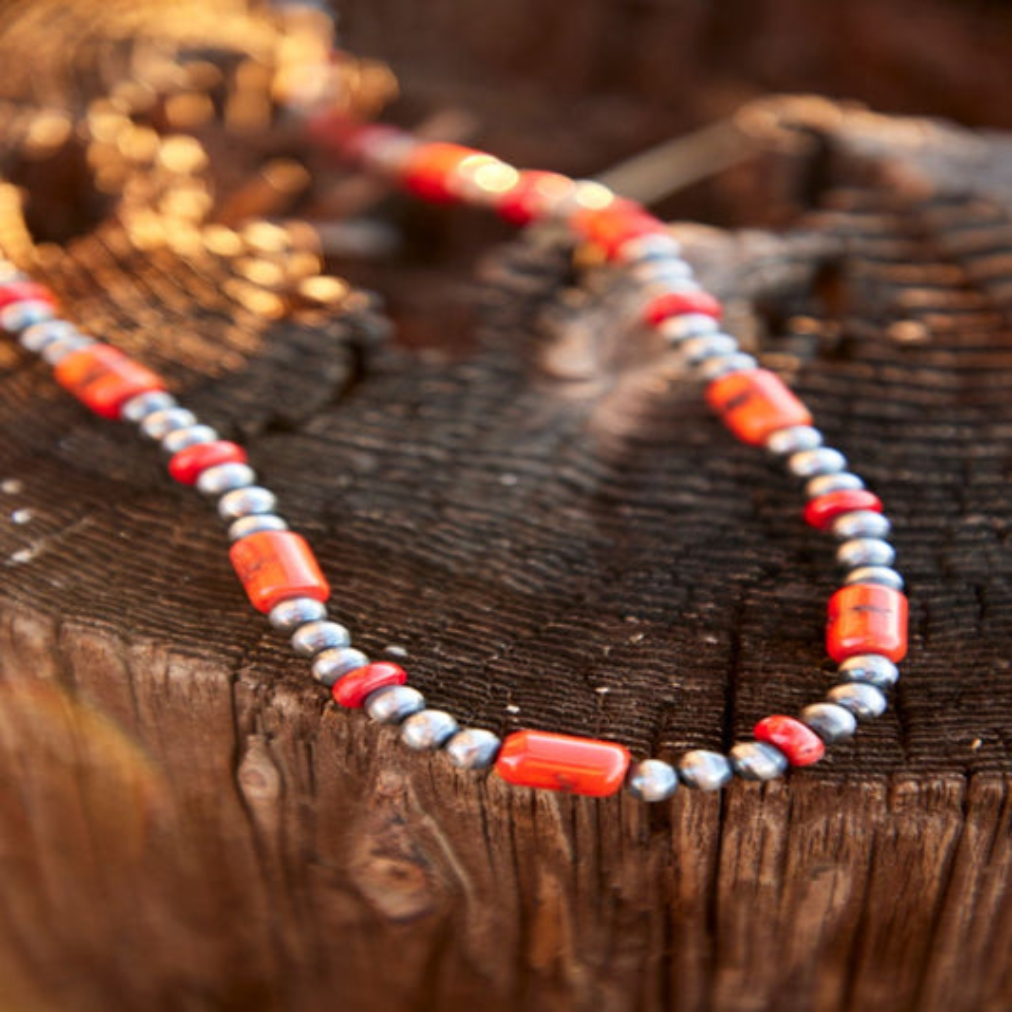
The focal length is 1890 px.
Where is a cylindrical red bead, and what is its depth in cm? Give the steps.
Pixel: (562, 764)
Edge pixels: (500, 756), (625, 769)
Size in pixels = sqrt((625 - 500)^2 + (769 - 756)^2) = 126 px
True size: about 1.1 cm
Distance = focal length * true size / size in pixels = 1890 * 1.1 / 126 = 16.5 cm
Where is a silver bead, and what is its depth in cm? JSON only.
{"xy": [758, 762], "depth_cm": 16.3}
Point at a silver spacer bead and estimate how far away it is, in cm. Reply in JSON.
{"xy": [864, 553], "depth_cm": 17.9}
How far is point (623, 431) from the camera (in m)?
0.198
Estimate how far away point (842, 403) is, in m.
0.199
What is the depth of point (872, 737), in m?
0.168
